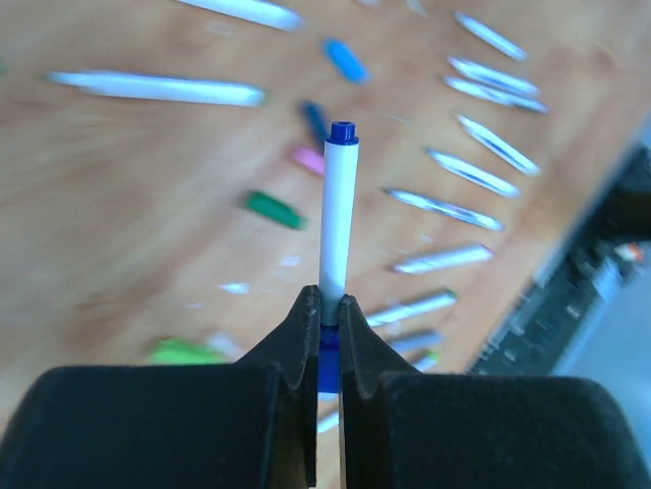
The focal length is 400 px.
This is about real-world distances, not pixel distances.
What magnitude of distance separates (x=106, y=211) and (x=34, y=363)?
90 millimetres

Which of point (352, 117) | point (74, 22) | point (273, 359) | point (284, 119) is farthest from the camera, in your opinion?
point (352, 117)

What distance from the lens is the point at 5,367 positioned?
0.20 metres

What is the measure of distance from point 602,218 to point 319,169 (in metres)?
0.39

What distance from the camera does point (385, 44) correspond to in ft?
0.97

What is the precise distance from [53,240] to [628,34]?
1.999ft

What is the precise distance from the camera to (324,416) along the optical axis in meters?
0.11

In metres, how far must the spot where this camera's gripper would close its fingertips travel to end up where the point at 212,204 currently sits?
0.13

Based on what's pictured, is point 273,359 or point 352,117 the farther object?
point 352,117

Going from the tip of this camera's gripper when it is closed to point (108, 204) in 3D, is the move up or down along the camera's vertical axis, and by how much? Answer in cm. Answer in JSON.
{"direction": "up", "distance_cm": 4.3}

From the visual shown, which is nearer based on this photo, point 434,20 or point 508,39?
point 434,20

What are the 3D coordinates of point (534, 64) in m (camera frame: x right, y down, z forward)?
(0.199, -0.180, 0.385)

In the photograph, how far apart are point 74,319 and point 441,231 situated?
278 millimetres

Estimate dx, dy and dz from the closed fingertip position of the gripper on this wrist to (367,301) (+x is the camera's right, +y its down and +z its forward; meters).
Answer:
(0.029, 0.024, 0.168)

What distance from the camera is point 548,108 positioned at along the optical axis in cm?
40.3

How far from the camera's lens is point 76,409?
3.2cm

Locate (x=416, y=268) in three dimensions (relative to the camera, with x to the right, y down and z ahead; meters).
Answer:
(0.070, 0.017, 0.331)

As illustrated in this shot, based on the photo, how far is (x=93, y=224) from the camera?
217mm

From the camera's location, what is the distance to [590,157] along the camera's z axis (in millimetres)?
453

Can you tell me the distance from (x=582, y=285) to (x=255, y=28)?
44.9cm

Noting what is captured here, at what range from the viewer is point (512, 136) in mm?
380

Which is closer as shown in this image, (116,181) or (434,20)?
(116,181)

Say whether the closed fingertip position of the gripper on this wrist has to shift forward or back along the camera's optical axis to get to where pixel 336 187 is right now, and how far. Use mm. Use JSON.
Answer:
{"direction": "back", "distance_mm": 28}

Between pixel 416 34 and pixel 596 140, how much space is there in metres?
0.28

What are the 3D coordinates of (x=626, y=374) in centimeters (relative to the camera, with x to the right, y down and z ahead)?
(40.1, 17.2, 53.4)

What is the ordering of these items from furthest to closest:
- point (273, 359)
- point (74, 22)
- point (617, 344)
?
point (617, 344) → point (74, 22) → point (273, 359)

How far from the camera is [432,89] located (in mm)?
325
